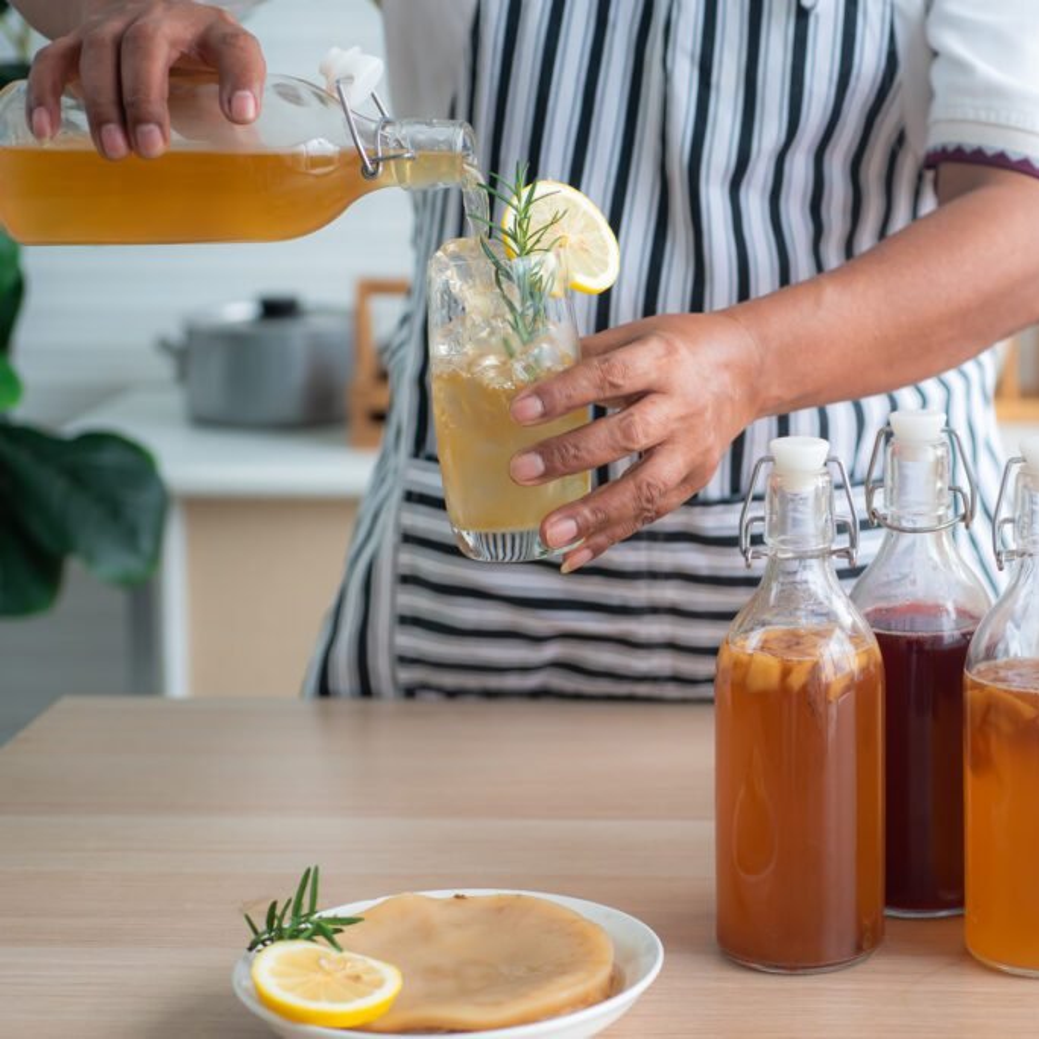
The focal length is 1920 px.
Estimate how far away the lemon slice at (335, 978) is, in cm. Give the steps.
Opposite edges: (249, 969), (392, 1004)
Physical size ≈ 6.5 cm
Size in the image = sqrt((392 - 249)^2 + (1004 - 969)^2) = 147 px
Depth = focal length * physical size / size in the image = 1920 * 6.5 / 147 = 84.9 cm
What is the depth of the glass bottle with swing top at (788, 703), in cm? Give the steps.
Opposite edges: (798, 436), (798, 973)
Physical size ≈ 25.6 cm
Size in the image = 973 - 436 = 537 px
Depth = focal length * physical size / size in the image = 1920 * 25.6 / 537 = 91.5 cm
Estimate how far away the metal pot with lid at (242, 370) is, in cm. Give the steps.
Opposite edges: (156, 344), (352, 344)
Physical size ≈ 27.5 cm
Size in the image = 352 - 156 = 196 px
Depth = focal length * physical size / size in the image = 1920 * 27.5 / 196 = 269.4 cm
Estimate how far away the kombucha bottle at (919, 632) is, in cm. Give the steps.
Opposite edges: (922, 409), (919, 918)
Physical size ≈ 25.8 cm
Size in the image = sqrt((922 - 919)^2 + (918 - 409)^2) = 509 px
Depth = focal length * physical size / size in the image = 1920 * 25.8 / 509 = 97.3 cm
